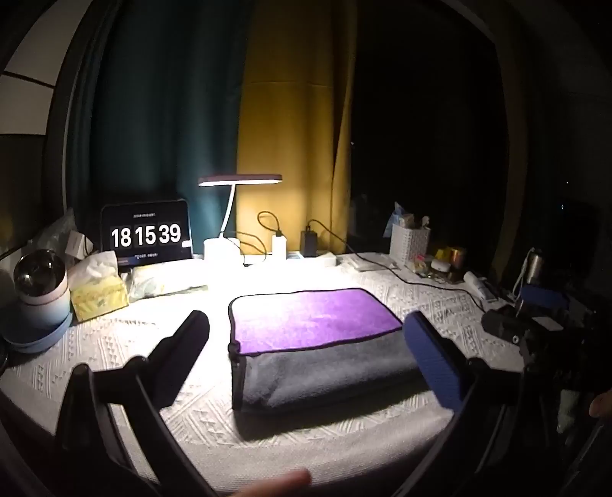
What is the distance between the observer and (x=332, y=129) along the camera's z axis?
56.2 cm

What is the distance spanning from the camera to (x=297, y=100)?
20.16 inches

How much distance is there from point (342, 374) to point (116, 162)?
0.71m

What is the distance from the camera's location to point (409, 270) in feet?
2.08

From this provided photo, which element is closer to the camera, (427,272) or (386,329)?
(386,329)

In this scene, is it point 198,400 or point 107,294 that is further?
point 107,294

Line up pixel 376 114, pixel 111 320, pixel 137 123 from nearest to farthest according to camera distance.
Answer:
1. pixel 111 320
2. pixel 137 123
3. pixel 376 114

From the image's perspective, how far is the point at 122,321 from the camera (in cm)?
30.6

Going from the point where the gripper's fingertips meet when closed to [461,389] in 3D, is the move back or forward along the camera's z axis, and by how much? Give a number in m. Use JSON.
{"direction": "back", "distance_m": 0.075}

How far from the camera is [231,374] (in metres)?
0.25

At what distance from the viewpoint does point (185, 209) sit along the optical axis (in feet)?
1.83

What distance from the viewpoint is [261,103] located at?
1.671 feet

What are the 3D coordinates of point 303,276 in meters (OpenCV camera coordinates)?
(-0.003, 0.075, 0.577)

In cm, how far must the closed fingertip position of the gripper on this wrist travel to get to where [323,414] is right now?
18.0

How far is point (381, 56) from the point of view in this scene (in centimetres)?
59.0

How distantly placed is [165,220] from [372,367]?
0.56m

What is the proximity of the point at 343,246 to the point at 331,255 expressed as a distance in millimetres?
85

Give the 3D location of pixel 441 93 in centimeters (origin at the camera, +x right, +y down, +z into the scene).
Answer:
(56.7, -63.4, 69.2)

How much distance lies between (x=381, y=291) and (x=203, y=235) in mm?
479

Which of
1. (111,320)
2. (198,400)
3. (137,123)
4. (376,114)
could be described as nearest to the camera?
(198,400)

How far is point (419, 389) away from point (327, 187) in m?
0.54

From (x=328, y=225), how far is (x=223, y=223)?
297 millimetres

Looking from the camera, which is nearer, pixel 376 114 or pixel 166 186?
pixel 166 186

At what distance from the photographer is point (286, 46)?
44.6 centimetres

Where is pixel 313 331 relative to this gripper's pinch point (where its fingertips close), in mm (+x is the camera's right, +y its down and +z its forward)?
(14, 104, 236)

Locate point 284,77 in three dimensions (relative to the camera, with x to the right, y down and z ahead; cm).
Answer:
(-5.1, -43.0, 48.3)

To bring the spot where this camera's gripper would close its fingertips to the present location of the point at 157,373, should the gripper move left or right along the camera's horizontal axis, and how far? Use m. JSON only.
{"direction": "left", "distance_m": 0.050}
